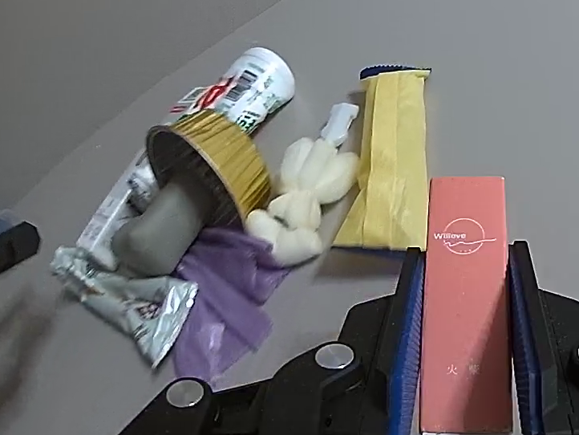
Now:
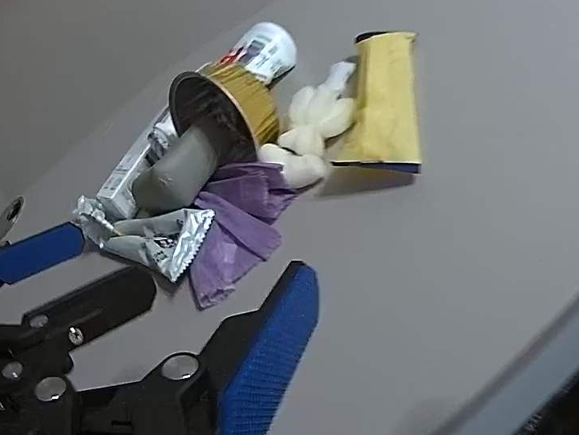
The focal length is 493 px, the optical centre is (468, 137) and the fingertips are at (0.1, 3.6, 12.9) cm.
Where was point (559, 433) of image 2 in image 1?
out of view
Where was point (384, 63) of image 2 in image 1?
[392, 115]
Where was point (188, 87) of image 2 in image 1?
[164, 141]
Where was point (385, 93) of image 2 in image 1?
[392, 158]
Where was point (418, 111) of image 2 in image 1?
[430, 177]
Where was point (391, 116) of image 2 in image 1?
[399, 189]
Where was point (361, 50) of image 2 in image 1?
[366, 90]
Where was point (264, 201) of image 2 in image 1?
[252, 282]
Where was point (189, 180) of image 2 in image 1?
[170, 247]
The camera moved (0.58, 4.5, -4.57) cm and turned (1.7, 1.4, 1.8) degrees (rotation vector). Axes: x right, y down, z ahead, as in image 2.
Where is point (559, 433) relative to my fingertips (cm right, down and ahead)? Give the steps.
In image 1: out of view, so can't triangulate
Depth ≈ 24.9 cm
Right of the camera ≈ 5.4 cm
Down from the camera ≈ 17.4 cm
Offset = (right, down, depth) - fingertips = (5.4, 17.4, 24.9) - (0.1, 3.6, 12.9) = (5.3, 13.8, 12.0) cm
Between the fingers? no
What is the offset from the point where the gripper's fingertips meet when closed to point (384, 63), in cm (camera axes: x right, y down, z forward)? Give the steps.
In image 1: (392, 115)
Lens distortion: small
Corrected for the turn = (392, 115) rotated by (-1.7, -1.4, -1.8) degrees = (379, 132)
Disparity in y = 132 - 63 = 69 px
Pixels from centre = 132 - 137 = -5 px
Depth = (focal length · move down - pixels from centre · move ahead) / disparity = (493 · 4.5 - (-5) · (-4.57)) / 69 = (2218.5 - 22.85) / 69 = 2195.65 / 69 = 31.8 cm
Right of the camera = (x - centre x) · depth / focal length = (384 - 468) · 31.8 / 493 = -5.4 cm
Down from the camera = (y - centre y) · depth / focal length = (63 - 137) · 31.8 / 493 = -4.8 cm
Offset = (right, down, depth) - fingertips = (-5.4, -4.8, 31.8) - (0.1, 3.6, 12.9) = (-5.5, -8.4, 18.9) cm
Between the fingers? no
